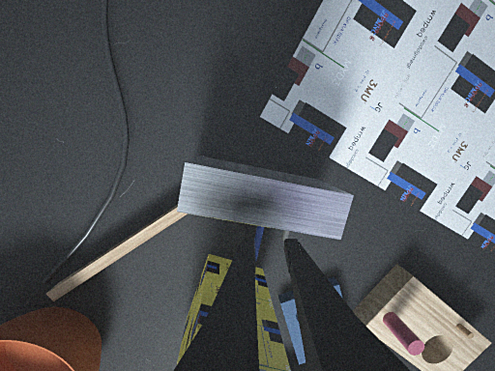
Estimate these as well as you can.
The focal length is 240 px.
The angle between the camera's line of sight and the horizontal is 78 deg.
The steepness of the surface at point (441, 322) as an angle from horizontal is 0 deg.
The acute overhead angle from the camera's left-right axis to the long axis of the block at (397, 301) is 40 deg.
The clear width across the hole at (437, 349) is 33 mm.
